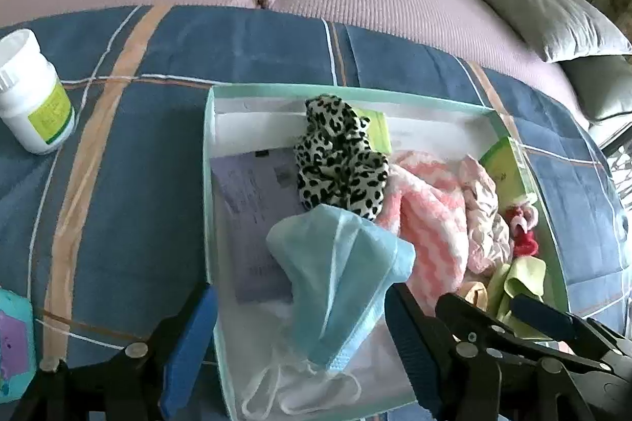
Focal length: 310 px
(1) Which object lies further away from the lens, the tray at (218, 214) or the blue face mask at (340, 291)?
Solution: The tray, by depth.
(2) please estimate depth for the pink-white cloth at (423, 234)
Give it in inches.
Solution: The camera is 7.5 in from the pink-white cloth at (423, 234).
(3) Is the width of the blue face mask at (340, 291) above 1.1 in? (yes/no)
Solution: yes
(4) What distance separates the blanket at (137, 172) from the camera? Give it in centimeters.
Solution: 20.4 cm or so.
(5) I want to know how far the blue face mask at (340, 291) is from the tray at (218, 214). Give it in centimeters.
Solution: Looks like 9.4 cm.
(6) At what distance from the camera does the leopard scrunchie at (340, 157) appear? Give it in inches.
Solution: Maybe 7.5 in.
